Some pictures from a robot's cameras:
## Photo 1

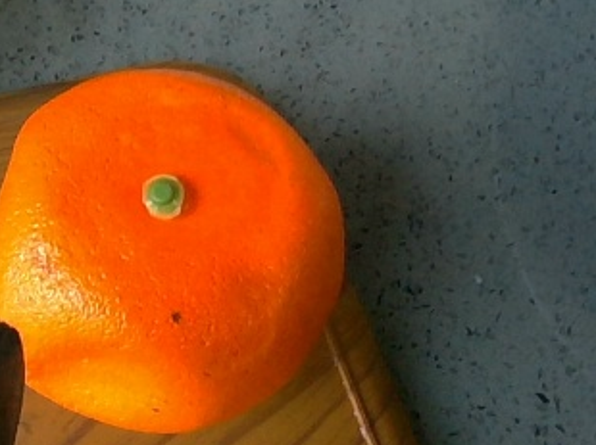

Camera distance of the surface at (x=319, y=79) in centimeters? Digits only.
23.4
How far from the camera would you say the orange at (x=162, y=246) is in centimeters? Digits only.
13.2
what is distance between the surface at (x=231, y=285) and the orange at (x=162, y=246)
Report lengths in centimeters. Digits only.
1.4
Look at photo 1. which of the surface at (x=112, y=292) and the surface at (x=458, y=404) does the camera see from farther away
surface at (x=458, y=404)
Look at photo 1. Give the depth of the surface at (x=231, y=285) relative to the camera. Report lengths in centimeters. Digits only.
13.3
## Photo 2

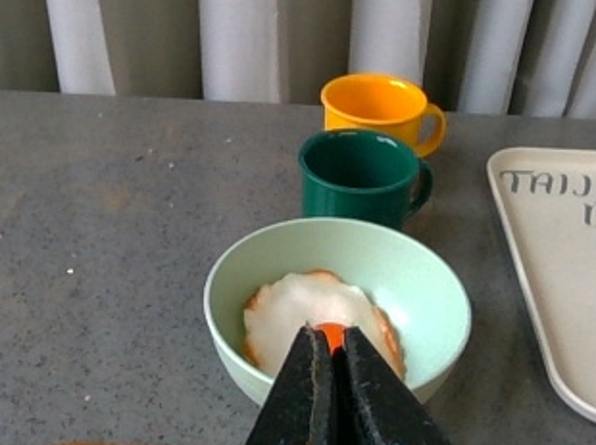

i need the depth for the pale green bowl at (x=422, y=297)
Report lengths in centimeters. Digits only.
41.0
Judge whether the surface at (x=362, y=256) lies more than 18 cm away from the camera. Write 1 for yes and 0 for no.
1
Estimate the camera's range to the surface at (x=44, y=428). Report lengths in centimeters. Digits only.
37.3
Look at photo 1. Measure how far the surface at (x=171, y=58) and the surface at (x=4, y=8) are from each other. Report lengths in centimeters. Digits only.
5.1
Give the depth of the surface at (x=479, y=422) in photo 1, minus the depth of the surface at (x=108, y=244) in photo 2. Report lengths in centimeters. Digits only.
-29.2
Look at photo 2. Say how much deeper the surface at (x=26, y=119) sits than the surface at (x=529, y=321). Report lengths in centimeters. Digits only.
18.2
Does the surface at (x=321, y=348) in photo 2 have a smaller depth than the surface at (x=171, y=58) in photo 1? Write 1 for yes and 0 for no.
1
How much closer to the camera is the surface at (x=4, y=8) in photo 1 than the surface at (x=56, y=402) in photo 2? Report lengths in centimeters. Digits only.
16.7
